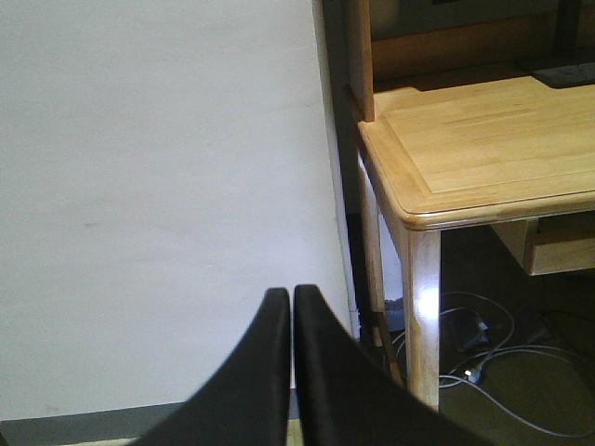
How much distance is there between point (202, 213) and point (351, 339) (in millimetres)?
763

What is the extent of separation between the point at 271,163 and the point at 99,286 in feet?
1.422

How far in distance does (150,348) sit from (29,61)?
613 mm

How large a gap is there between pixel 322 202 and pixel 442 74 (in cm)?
35.5

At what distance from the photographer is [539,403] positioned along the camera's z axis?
3.551ft

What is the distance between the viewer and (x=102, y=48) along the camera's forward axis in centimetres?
69.2

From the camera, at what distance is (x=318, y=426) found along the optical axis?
63mm

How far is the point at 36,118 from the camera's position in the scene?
2.447ft

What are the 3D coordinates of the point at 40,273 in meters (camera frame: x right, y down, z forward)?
(-0.477, 0.137, 0.902)

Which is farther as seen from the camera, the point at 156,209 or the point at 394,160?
the point at 156,209

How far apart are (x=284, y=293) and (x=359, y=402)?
0.172ft

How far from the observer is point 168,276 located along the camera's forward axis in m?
0.904

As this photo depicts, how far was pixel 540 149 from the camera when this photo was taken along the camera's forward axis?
584 mm

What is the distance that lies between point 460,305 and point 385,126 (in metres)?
0.834

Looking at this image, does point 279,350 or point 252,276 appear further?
point 252,276

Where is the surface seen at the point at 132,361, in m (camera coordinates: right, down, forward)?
(-0.338, 0.348, 1.019)

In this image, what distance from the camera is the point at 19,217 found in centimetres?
84.0

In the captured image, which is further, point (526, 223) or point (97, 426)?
point (97, 426)

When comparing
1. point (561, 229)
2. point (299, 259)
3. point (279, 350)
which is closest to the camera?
point (279, 350)

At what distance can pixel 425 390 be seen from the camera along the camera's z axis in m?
0.673

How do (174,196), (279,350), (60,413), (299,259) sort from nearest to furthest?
1. (279,350)
2. (174,196)
3. (299,259)
4. (60,413)

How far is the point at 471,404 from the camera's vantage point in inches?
43.63

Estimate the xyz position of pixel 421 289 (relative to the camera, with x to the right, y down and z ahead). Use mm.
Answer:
(167, 108, 577)
